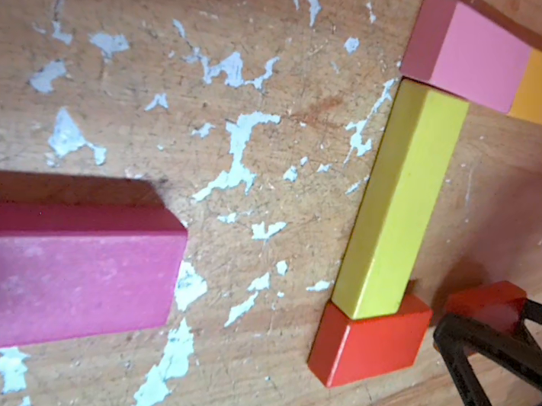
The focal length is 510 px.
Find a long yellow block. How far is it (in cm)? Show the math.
Location: (422, 129)
Edge pixels: (358, 318), (435, 90)
Size in pixels = √((435 - 358)² + (318 - 90)²) = 241 px
Physical size ≈ 8.8 cm
Depth = focal length · physical size / size in pixels = 510 · 8.8 / 241 = 18.6 cm
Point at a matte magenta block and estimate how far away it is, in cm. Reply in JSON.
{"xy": [20, 272], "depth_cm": 11.3}
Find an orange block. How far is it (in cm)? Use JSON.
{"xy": [361, 348], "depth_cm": 20.9}
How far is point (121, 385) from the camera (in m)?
0.159
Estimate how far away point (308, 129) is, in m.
0.173
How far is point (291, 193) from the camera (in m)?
0.178
